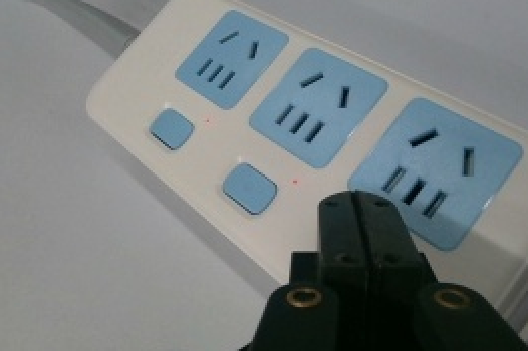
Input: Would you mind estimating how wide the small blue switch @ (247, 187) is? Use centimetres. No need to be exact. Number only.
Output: 1
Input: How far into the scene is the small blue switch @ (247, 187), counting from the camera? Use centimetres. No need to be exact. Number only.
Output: 13
